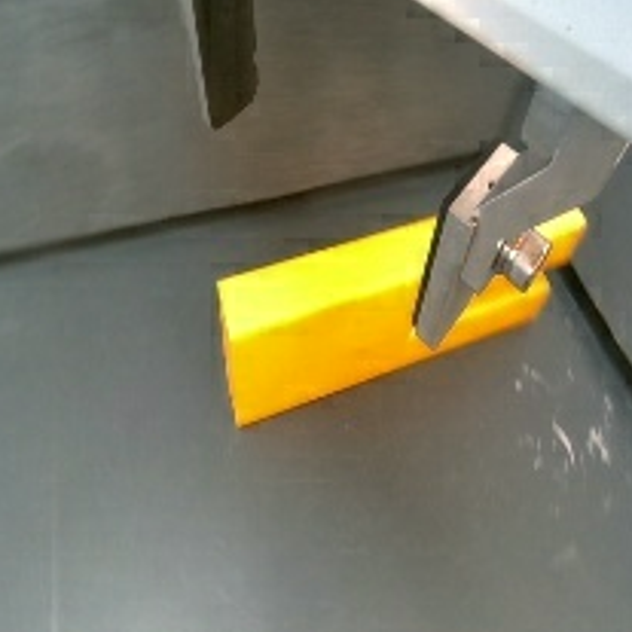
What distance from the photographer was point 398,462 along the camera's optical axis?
201 mm

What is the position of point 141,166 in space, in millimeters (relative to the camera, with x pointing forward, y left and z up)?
(232, 87, 56)

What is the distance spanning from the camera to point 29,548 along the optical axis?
175mm

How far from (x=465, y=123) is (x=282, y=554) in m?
0.203

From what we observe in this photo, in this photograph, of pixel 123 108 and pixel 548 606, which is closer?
pixel 548 606

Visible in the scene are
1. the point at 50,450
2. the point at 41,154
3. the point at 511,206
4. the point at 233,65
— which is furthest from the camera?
the point at 41,154

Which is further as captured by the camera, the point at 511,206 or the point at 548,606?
the point at 548,606

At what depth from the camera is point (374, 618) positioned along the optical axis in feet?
0.573

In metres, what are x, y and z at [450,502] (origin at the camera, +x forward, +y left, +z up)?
(0.195, -0.054, -0.056)

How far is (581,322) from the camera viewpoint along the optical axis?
241mm

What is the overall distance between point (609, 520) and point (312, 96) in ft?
0.649

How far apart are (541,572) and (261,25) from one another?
221 mm

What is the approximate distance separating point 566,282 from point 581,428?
0.210 ft

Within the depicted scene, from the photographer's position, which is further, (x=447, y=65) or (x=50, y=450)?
(x=447, y=65)

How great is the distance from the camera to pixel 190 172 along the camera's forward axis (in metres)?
0.239

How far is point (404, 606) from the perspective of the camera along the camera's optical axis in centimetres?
17.7

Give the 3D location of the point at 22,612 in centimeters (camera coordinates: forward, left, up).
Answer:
(16.6, 10.3, -7.8)

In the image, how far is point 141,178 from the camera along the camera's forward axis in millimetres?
233

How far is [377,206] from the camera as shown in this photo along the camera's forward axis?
266 mm

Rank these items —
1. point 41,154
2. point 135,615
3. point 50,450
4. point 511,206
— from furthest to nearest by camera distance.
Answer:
point 41,154 → point 50,450 → point 135,615 → point 511,206

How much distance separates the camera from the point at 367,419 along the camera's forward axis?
0.685 feet

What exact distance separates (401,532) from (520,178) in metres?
0.119

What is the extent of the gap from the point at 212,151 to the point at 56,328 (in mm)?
98
